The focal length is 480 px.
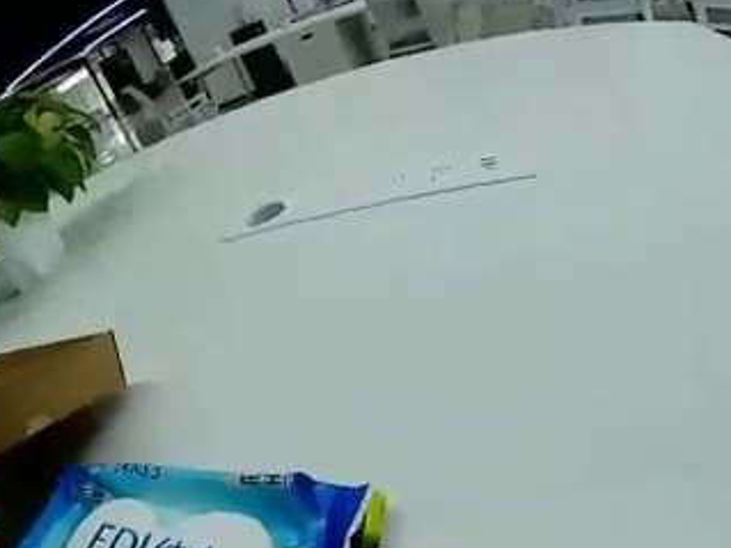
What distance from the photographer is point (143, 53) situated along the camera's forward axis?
16.798 feet

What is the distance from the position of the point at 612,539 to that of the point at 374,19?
3.054 meters

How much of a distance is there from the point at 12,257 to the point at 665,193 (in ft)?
2.584

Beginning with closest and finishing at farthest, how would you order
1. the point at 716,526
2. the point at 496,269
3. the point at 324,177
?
the point at 716,526 → the point at 496,269 → the point at 324,177

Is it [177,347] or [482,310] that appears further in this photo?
[177,347]

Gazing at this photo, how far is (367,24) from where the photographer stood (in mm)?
2943

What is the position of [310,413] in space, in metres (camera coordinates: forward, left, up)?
(0.240, 0.028, -0.072)

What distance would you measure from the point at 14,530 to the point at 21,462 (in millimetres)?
72

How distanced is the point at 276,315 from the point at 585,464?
21.7cm

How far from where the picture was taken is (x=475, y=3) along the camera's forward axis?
7.547 ft

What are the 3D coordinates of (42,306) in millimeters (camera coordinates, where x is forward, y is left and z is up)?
(521, 413, -28)

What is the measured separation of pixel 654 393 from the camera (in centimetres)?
18.3

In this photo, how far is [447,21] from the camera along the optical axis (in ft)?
7.671

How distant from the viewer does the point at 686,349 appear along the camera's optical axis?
0.194 metres

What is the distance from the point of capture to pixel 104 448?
0.879ft

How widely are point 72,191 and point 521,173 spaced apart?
0.637m

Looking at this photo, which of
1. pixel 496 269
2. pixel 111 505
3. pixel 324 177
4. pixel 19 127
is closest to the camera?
pixel 111 505

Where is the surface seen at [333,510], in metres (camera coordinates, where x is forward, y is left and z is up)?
(0.142, 0.010, -0.076)

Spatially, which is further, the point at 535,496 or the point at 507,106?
the point at 507,106

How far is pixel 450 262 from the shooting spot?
305 millimetres

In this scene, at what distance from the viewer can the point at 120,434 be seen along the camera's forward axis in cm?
27.3

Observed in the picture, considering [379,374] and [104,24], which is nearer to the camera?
[379,374]

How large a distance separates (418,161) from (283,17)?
5518 mm
